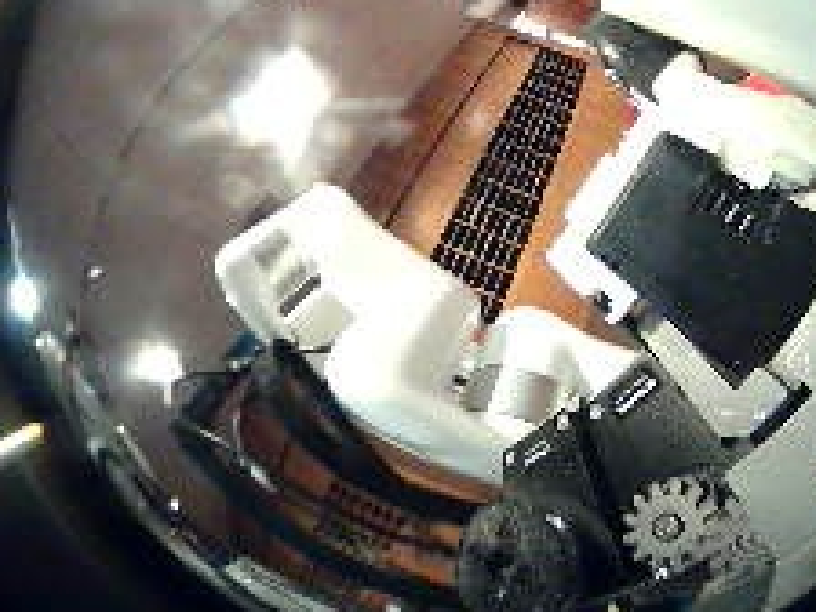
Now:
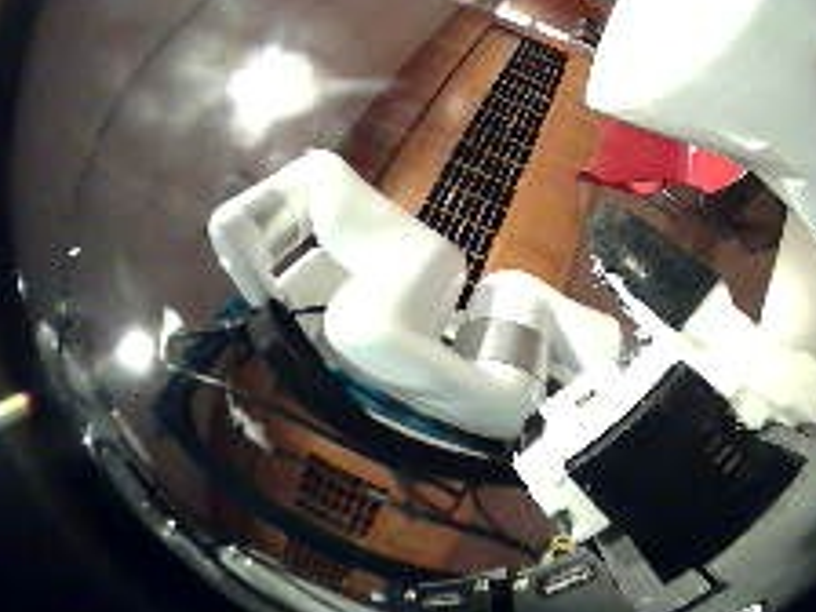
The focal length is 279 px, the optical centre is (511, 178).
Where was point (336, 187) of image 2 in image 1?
[338, 226]
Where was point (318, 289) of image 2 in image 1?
[325, 330]
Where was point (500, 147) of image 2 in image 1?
[523, 160]
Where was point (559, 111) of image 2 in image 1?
[580, 120]
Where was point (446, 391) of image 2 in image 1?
[450, 448]
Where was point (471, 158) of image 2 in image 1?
[495, 172]
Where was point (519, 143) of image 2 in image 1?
[541, 155]
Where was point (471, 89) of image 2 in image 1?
[492, 103]
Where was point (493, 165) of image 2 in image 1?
[517, 178]
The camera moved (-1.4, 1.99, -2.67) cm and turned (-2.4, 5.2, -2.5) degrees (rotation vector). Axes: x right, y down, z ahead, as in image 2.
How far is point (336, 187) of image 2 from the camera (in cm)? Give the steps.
In image 1: (338, 226)
Lens distortion: too large to triangulate
Depth by eye ≈ 25.4 cm
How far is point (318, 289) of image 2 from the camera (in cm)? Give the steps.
In image 1: (325, 330)
Lens distortion: too large to triangulate
Depth by eye ≈ 28.6 cm
